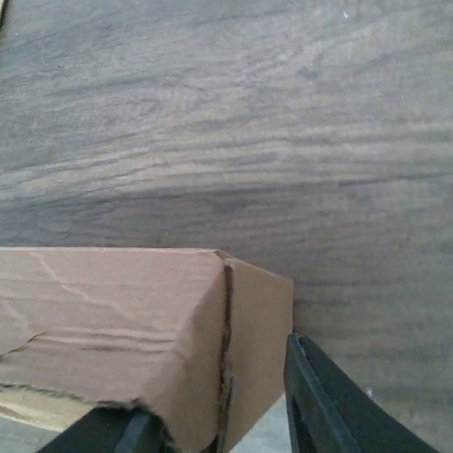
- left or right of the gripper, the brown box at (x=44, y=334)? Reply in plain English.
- Left, no doubt.
